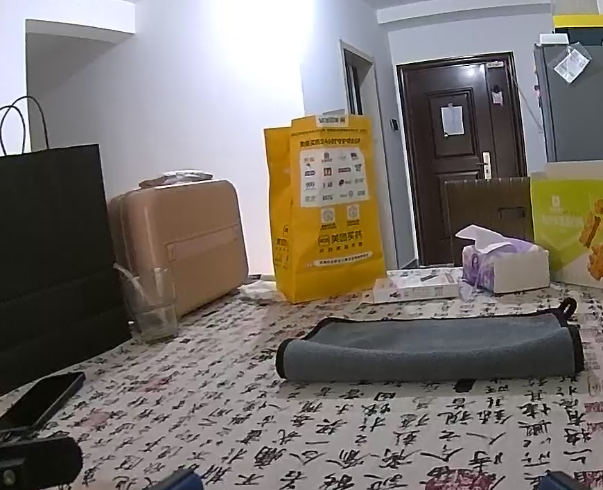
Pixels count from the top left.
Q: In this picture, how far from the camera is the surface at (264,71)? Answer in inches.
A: 130.5 in.
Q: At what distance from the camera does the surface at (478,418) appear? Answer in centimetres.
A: 36.2 cm.
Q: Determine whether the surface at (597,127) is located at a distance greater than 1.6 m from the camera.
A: Yes.
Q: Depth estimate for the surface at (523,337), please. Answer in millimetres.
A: 494 mm.
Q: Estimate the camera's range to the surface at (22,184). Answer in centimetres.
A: 66.9 cm.
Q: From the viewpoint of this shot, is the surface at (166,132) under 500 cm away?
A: Yes.
